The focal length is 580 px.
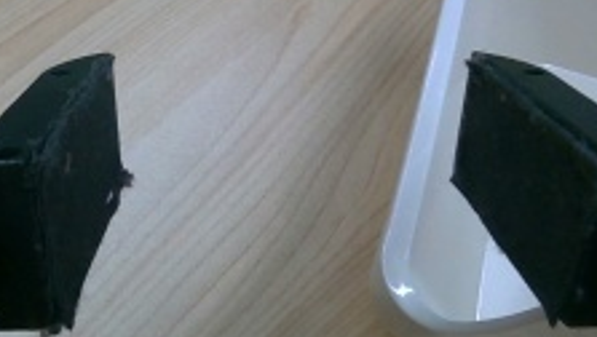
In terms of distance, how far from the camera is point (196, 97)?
207mm

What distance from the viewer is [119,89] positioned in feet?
0.669

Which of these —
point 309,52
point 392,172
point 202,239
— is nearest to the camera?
point 202,239

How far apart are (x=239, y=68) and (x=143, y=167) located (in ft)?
0.175

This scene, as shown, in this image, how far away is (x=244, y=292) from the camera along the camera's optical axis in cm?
17.7

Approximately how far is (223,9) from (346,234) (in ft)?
0.339

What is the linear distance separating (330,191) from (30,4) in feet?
0.455

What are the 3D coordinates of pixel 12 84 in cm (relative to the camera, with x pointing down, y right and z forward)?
(-3.0, -10.3, 19.9)

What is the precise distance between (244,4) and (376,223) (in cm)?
10.4

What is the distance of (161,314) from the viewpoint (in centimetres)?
17.1

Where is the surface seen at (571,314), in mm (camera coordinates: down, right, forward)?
(19, 36, 82)

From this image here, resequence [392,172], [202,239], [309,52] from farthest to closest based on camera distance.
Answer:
[309,52], [392,172], [202,239]

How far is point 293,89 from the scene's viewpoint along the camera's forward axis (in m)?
0.214

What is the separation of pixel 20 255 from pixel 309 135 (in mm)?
140

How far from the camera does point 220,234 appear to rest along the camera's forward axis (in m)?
0.184

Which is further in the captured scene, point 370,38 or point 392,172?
point 370,38

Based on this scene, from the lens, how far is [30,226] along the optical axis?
7.2 centimetres

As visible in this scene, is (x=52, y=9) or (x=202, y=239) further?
(x=52, y=9)

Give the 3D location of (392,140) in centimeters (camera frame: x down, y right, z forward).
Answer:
(-1.0, 3.3, 20.9)

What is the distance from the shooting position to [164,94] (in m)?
0.205

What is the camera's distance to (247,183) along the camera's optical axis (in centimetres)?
19.4
